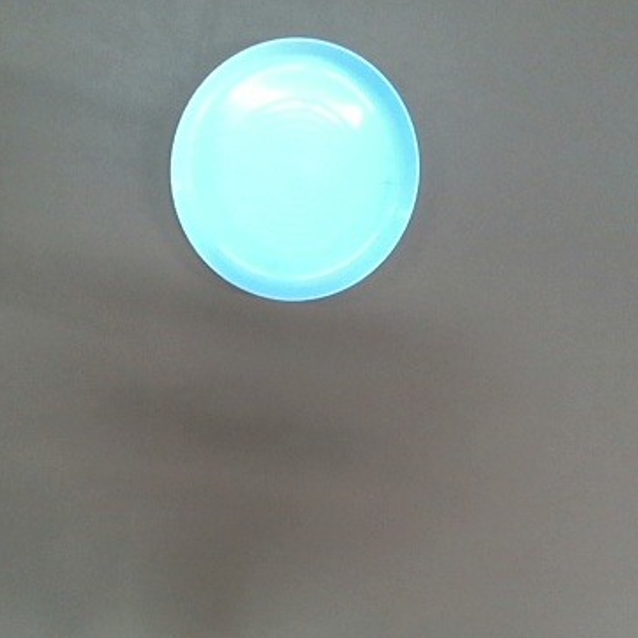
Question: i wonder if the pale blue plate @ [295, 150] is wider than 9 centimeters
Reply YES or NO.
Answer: YES

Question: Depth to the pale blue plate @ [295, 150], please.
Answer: 51.4 centimeters, roughly.

